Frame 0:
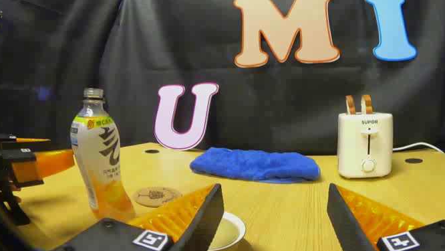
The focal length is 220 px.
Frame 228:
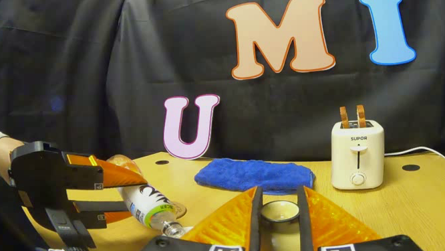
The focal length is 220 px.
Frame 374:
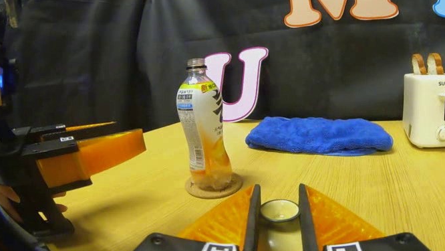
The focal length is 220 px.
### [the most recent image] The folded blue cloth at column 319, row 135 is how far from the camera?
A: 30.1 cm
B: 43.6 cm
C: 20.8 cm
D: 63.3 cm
B

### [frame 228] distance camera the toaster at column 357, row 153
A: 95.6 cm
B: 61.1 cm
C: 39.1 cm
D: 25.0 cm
C

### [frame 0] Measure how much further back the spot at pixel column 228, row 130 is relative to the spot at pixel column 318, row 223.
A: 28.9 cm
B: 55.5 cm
B

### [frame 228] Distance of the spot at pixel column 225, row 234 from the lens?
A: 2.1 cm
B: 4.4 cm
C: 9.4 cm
C

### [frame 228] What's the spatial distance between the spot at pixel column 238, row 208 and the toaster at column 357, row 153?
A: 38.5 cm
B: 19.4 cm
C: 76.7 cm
A

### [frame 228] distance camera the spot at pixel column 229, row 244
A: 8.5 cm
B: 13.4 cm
A

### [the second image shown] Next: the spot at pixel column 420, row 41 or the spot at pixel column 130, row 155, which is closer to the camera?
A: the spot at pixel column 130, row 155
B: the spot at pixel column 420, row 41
B

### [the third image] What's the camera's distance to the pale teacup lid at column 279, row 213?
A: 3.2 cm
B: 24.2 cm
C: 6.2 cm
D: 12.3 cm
D

